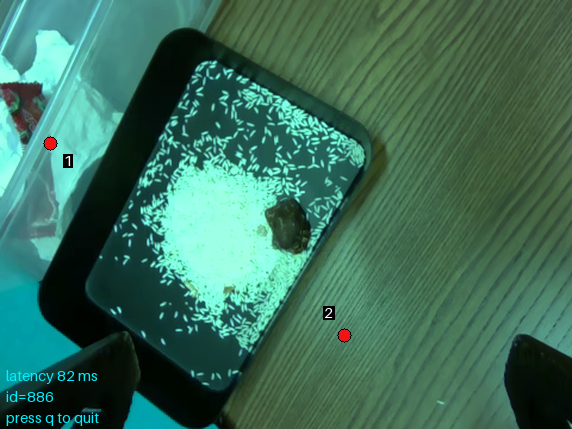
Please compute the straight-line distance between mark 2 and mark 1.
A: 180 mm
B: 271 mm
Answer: B
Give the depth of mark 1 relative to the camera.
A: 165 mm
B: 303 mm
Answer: B
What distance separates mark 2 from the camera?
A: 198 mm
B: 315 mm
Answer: B
